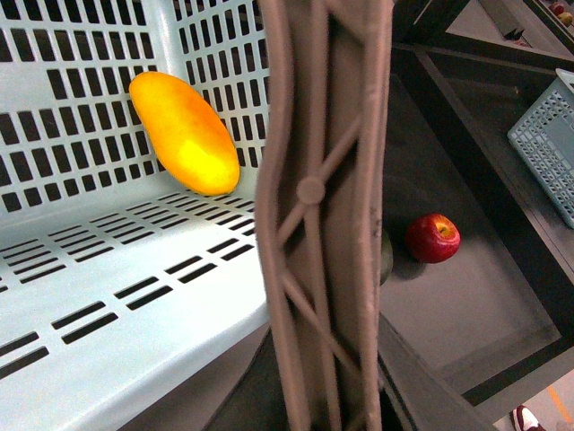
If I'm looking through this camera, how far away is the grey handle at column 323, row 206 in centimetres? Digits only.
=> 6.6
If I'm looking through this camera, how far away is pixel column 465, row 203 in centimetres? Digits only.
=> 73.0
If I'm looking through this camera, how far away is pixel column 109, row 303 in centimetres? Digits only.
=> 17.7
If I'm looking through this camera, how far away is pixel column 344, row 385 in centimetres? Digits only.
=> 6.6
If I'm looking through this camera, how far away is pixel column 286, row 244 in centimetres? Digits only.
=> 6.6
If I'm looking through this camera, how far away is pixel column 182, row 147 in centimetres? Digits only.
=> 29.0
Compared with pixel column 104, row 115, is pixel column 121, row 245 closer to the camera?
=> Yes.
